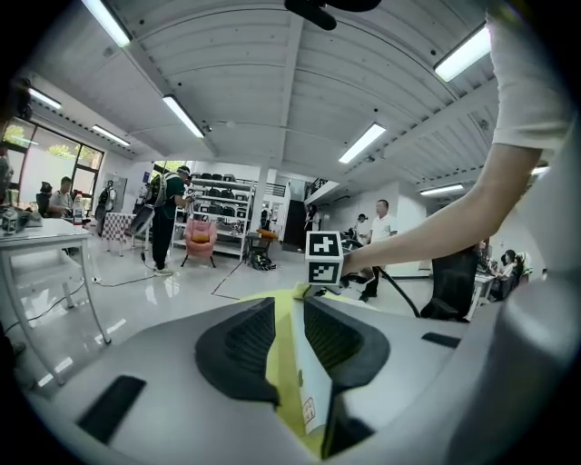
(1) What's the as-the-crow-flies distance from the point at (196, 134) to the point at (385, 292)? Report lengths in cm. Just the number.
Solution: 482.1
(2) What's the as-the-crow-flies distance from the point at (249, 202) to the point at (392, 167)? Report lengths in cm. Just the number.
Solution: 356.8
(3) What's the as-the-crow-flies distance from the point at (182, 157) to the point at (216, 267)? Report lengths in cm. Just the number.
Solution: 355.5
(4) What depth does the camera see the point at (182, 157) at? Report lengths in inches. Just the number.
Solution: 126.7
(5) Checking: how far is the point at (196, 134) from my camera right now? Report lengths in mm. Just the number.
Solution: 1979
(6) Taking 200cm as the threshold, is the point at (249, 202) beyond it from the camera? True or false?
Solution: true
